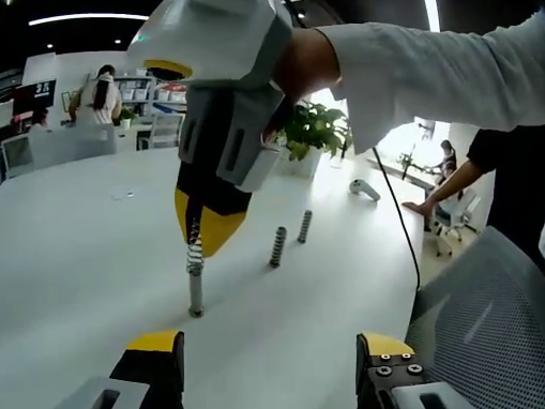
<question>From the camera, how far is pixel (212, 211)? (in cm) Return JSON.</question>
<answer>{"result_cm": 15.2}</answer>
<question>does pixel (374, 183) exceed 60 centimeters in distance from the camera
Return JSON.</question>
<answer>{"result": true}</answer>
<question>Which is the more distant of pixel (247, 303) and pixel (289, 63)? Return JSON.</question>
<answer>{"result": "pixel (247, 303)"}</answer>
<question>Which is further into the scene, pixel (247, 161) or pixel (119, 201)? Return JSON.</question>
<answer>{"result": "pixel (119, 201)"}</answer>
